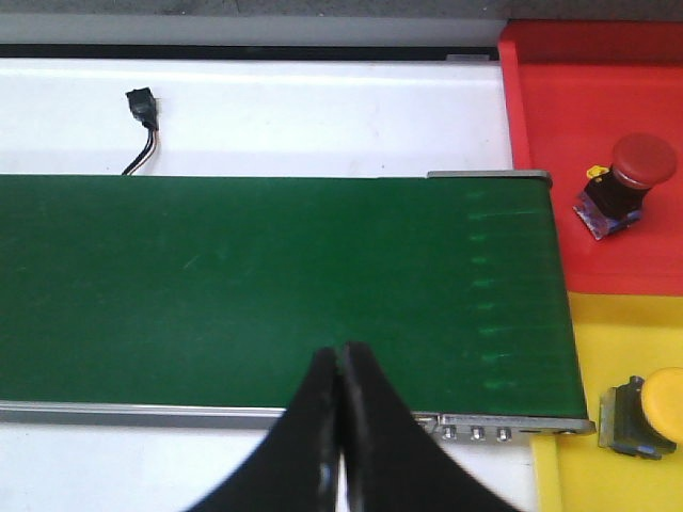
Gripper yanks the yellow button @ 663,388 sideways, camera view: which way does it go, left or right?
left
After a vertical cut through the gripper's center, which piece, left or right, should I keep to hold on to the yellow button @ 663,388?
right
